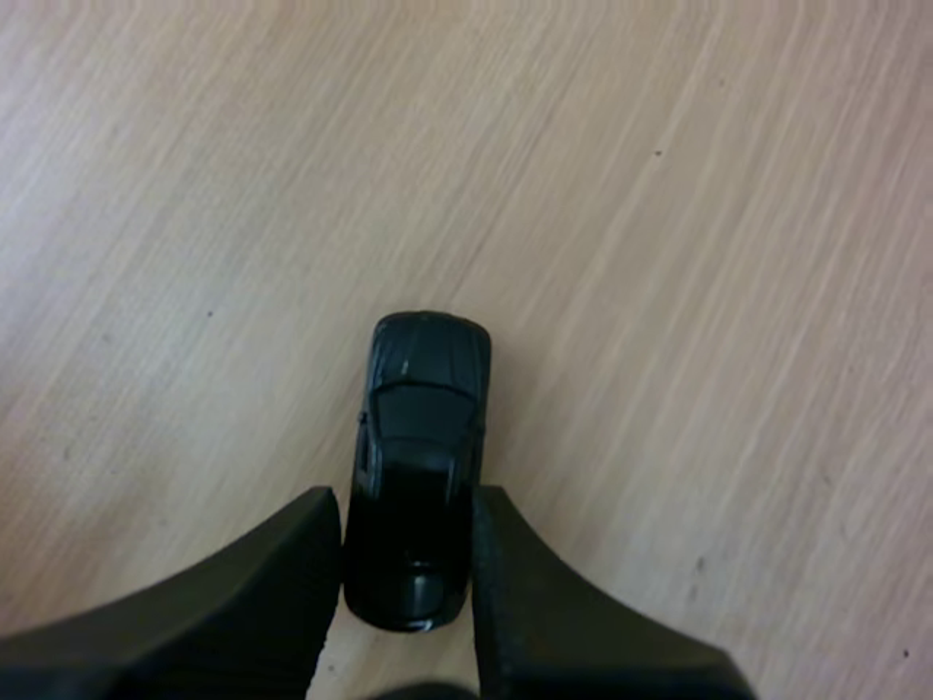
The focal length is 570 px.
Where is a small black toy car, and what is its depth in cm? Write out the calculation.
Position in the image: (424, 423)
Opposite edges: (400, 631), (433, 313)
Span in pixels = √((433 − 400)² + (631 − 313)²) = 320 px
True span ≈ 6.4 cm
Depth = focal length × true span / span in pixels = 570 × 6.4 / 320 = 11.4 cm
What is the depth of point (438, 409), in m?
0.112
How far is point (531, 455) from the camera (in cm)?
13.4
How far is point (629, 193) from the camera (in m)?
0.141
